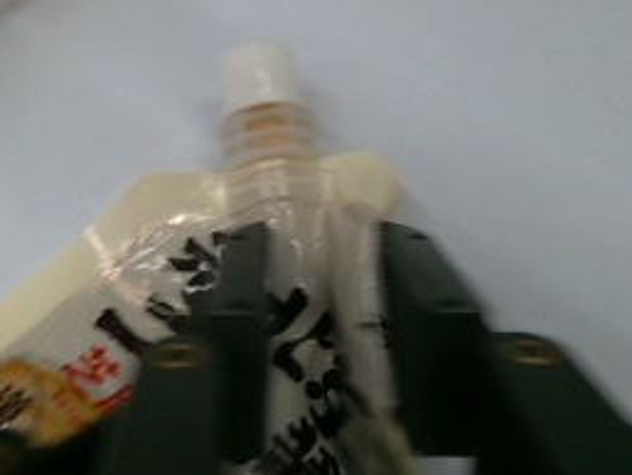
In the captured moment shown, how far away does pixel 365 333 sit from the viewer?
0.080m

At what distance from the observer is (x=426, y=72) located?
0.142 m

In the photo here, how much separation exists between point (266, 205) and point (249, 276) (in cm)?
1.9

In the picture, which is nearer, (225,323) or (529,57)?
(225,323)

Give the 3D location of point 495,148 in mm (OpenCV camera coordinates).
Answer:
(43, -22, 133)

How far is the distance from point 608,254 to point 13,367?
0.406ft

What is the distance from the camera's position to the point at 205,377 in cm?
6.1

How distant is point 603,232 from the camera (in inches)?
4.90

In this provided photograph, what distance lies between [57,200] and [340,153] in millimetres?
68

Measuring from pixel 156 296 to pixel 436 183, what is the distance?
7.2cm

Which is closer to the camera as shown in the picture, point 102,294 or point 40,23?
point 102,294

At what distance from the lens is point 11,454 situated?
0.054 meters

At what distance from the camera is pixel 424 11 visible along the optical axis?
152 millimetres

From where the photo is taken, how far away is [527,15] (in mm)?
152

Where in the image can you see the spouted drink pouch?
(129, 358)

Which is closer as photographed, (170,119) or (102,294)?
(102,294)

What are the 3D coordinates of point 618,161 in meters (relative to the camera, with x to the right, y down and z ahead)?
(0.072, -0.018, 0.133)

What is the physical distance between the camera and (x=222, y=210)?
3.64 inches
